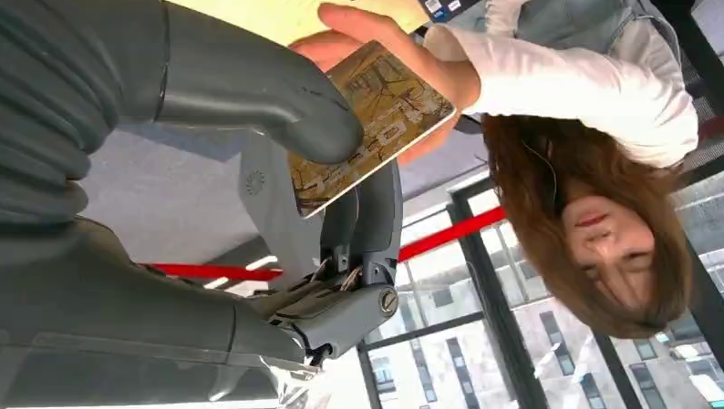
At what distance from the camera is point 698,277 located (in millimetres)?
2667

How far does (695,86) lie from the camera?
2.560 ft

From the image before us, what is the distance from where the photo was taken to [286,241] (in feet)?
4.251

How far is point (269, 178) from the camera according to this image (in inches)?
54.82

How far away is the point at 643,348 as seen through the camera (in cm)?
277.1
